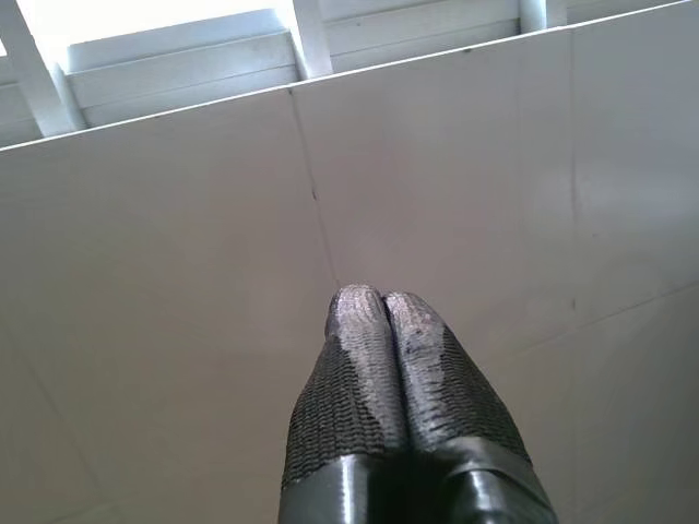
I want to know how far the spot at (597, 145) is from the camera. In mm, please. Roughly 315 mm from the viewpoint.
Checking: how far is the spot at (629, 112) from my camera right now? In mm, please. I'd estimate 314 mm.
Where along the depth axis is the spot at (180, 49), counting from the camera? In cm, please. About 30.1 cm.
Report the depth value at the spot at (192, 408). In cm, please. That's 29.8 cm.
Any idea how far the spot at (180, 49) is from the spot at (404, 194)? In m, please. Estimated: 0.183 m.
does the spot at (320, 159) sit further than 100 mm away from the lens Yes.
